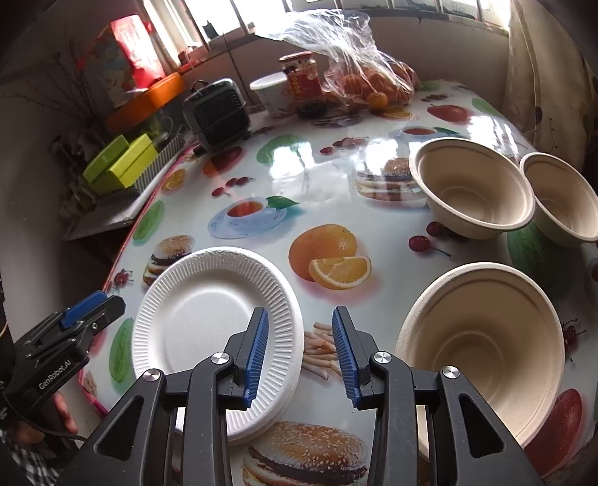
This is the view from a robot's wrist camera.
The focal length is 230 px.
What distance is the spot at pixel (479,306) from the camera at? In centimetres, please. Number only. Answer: 12.3
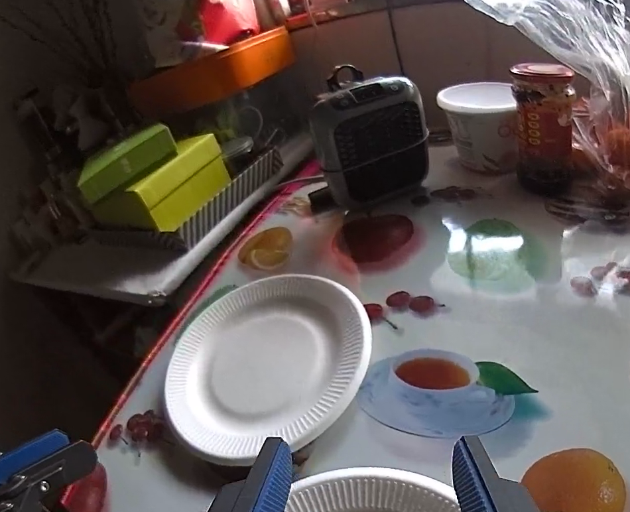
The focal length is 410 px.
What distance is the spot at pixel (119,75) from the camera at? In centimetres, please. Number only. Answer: 77.9
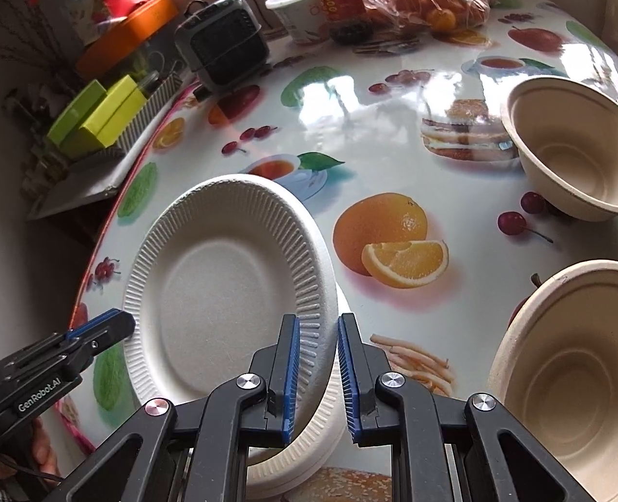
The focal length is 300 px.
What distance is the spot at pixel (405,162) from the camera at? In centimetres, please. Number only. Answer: 21.4
